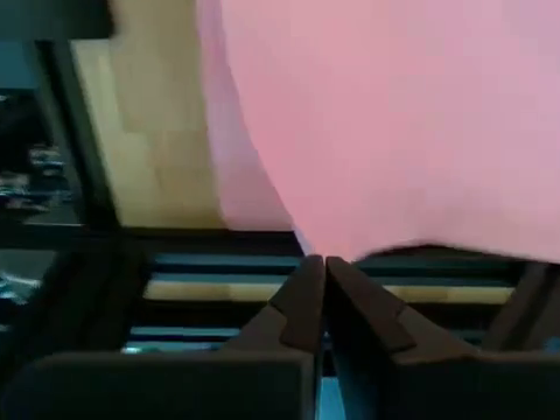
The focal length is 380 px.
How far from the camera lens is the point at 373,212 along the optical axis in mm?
179

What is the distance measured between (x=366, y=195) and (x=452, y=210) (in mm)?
44

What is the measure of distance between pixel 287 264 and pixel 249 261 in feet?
0.061

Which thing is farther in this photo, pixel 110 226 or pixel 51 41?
pixel 110 226

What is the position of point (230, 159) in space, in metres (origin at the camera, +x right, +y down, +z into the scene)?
(-0.022, -0.022, 0.167)

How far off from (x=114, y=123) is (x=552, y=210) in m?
0.212

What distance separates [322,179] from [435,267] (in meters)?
0.075

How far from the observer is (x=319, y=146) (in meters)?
0.164

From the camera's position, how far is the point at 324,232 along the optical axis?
0.183m

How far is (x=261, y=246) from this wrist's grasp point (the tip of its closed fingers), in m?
0.077

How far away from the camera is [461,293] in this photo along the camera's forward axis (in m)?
0.193

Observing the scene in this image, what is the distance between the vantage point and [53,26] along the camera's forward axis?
136 millimetres

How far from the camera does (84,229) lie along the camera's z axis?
0.184m

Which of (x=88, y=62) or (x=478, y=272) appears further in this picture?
(x=478, y=272)

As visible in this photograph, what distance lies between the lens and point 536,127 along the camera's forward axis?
164mm

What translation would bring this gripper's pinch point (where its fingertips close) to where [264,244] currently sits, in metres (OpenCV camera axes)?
(-0.022, -0.002, 0.075)

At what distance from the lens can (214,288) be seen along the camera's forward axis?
197mm

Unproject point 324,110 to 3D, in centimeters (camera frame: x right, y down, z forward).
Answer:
(1.9, -4.1, 15.6)

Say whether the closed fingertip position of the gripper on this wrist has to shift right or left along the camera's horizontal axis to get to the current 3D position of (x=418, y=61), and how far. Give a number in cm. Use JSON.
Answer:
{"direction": "right", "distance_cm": 4.0}

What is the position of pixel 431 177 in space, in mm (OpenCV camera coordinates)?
(70, -15, 173)

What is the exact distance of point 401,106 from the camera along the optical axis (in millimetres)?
157

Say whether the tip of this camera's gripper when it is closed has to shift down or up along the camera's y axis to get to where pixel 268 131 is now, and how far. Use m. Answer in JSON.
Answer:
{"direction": "up", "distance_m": 0.052}

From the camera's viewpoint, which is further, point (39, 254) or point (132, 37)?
point (39, 254)

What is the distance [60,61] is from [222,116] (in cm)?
6.5

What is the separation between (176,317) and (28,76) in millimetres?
128
